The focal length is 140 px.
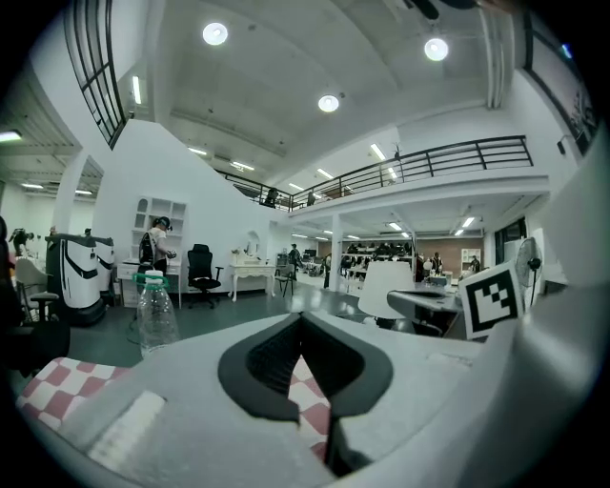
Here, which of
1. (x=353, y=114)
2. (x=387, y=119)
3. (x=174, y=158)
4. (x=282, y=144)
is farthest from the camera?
(x=282, y=144)

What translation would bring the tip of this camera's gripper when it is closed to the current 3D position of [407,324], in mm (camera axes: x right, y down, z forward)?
(1800, 1354, 1795)

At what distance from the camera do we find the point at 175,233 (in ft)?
7.26

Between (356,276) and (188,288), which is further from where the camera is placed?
(356,276)

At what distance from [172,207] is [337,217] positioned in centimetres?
406.7

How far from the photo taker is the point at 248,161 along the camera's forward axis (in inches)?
274.19

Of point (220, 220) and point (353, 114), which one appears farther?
point (353, 114)

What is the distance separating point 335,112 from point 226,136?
14.962ft

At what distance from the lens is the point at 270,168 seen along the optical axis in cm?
760.1

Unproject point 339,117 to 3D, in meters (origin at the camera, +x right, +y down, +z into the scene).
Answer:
(1.347, -4.199, 3.928)

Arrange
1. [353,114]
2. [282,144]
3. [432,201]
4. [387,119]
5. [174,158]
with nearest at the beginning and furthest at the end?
[174,158], [432,201], [387,119], [353,114], [282,144]

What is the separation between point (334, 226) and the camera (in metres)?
4.25

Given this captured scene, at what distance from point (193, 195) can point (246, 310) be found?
249.9 centimetres

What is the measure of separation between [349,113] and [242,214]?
4.62 m

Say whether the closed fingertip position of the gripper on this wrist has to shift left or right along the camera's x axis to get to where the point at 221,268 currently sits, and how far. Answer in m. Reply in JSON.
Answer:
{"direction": "left", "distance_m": 1.548}

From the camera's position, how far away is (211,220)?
2.77m

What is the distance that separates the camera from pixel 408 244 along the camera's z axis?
319.2 centimetres

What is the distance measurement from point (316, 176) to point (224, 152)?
5043 millimetres

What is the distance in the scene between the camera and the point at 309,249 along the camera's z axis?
7.78 m

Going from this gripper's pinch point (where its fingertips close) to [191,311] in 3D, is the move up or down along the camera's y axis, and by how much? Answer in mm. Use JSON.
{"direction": "down", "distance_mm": 1110}

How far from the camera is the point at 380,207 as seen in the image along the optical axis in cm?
327.6

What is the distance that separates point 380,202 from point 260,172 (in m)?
7.06

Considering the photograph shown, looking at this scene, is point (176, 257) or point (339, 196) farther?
point (339, 196)

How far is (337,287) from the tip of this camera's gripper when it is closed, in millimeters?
4409

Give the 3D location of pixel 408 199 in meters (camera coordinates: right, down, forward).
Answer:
(2.425, -0.933, 2.730)

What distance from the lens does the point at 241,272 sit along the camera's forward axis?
2871mm

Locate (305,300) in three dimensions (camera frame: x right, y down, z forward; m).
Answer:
(0.128, 1.425, 3.303)
